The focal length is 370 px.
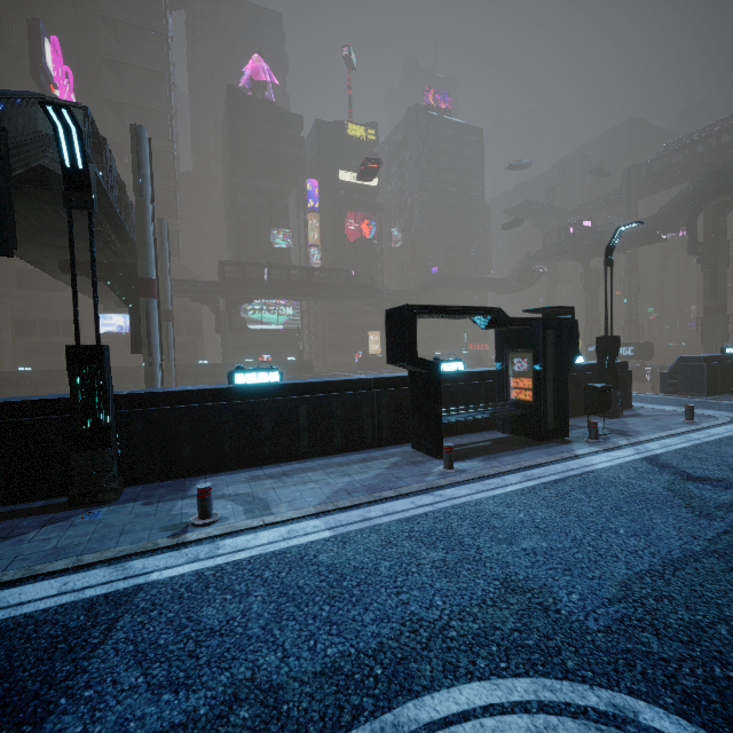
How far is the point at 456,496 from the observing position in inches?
268

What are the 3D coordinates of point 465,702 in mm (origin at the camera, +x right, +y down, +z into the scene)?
(764, 2592, 2826)

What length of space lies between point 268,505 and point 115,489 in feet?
10.1

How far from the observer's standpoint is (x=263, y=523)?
5.97 m

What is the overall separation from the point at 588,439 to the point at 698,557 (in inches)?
239

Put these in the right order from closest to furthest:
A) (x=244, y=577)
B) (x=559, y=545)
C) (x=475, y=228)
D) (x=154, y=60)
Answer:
1. (x=244, y=577)
2. (x=559, y=545)
3. (x=154, y=60)
4. (x=475, y=228)

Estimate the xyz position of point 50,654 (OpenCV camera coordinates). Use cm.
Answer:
(-295, 269, 343)

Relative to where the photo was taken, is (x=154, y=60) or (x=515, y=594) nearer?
(x=515, y=594)

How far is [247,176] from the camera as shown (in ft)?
196

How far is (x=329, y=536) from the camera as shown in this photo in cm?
546

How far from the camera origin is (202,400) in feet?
28.2

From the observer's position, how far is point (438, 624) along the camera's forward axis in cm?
364

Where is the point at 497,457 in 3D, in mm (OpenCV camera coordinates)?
(3268, 2269, 9133)

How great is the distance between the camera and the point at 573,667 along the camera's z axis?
3107 mm

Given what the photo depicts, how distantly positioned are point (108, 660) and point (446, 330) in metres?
74.1

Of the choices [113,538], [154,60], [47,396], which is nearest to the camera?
[113,538]

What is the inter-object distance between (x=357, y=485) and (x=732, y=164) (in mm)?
55800

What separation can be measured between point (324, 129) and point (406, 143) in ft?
68.8

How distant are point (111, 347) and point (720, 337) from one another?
269 feet

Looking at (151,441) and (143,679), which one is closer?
(143,679)

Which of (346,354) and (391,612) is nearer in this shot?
(391,612)

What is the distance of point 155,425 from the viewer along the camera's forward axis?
809 centimetres

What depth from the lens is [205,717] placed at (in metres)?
2.78
